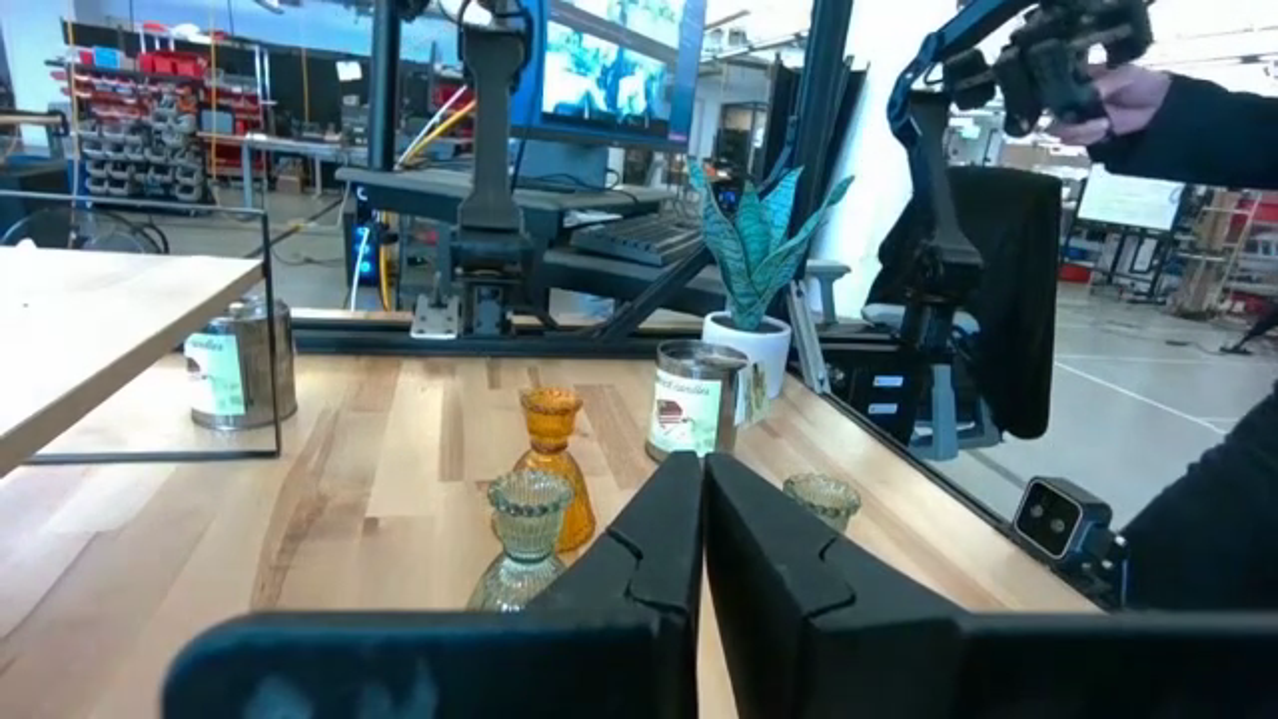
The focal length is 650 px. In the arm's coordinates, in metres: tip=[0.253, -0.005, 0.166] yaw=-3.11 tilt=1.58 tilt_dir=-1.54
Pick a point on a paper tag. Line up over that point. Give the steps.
Paper tag: pixel (210, 350)
Where the gripper would land: below the image
Error right in the image ~ -0.292 m
Error up in the image ~ 0.314 m
Image right, in the arm's axes = (cos(yaw), sin(yaw)) = (cos(-3.11), sin(-3.11)) = (-1.000, -0.032)
Image up, in the arm's axes = (-sin(yaw), cos(yaw)) = (0.032, -1.000)
Move = error right * image right + error up * image up = -0.292 * (-1.000, -0.032) + 0.314 * (0.032, -1.000) = (0.302, -0.305) m
Goal = tip + move = (0.253, -0.005) + (0.302, -0.305) = (0.555, -0.310) m
Distance to move = sqrt(0.302**2 + (-0.305)**2) = 0.429 m
Already lined up (within 0.02 m)? 0.429 >= 0.02, so no
